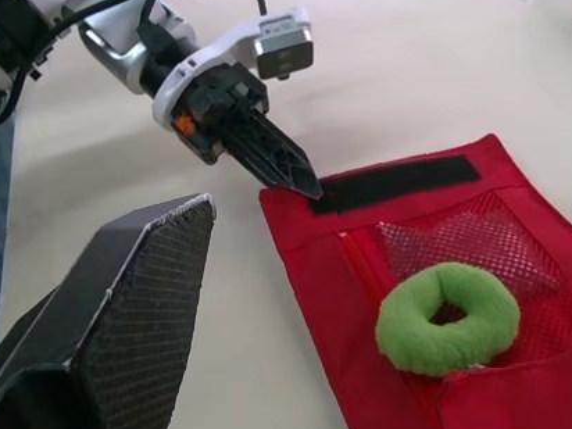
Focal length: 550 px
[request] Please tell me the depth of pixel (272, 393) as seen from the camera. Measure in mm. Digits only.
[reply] 277
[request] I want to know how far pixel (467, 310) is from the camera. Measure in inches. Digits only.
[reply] 11.0
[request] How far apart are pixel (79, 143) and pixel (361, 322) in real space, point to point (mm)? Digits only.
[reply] 268
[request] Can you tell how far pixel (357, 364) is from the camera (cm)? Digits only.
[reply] 27.9
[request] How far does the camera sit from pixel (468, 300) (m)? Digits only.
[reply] 0.278
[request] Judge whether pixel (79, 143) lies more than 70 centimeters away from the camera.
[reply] nope
